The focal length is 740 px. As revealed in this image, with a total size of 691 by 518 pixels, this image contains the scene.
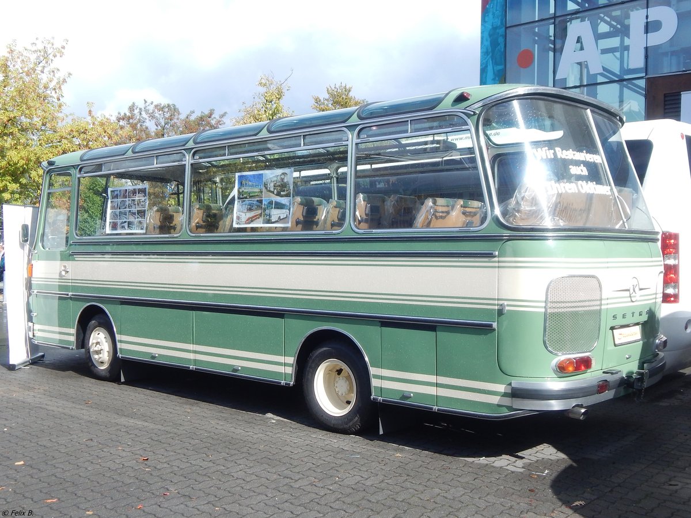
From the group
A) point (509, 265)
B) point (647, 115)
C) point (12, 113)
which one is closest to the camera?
point (509, 265)

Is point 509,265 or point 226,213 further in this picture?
point 226,213

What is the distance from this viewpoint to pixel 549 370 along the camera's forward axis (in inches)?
215

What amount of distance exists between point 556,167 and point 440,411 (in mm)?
2158

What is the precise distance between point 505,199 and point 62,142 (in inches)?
866

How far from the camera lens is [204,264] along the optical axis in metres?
7.95

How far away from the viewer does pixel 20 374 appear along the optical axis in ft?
33.3

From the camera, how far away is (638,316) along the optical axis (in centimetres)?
626

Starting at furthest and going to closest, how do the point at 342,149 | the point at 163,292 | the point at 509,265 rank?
1. the point at 163,292
2. the point at 342,149
3. the point at 509,265

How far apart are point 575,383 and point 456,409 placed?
37.0 inches

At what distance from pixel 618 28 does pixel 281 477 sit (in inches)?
596

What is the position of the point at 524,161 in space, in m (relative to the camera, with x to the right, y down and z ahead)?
(1.39, -0.76, 5.72)

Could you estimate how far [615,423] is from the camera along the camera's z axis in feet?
23.3

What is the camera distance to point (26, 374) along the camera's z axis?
10.2 m

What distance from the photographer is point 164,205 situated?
8.64 m

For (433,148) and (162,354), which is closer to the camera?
(433,148)

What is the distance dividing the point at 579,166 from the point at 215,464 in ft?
12.6

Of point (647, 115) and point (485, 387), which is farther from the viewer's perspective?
point (647, 115)

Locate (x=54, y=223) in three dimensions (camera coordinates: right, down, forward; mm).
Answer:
(-3973, -492, 10078)

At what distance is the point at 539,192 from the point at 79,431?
15.6 ft

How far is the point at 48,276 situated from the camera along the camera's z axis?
1006cm

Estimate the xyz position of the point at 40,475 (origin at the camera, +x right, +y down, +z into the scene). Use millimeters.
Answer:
(-2341, 1662, 5648)

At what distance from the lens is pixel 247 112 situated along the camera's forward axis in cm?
3094
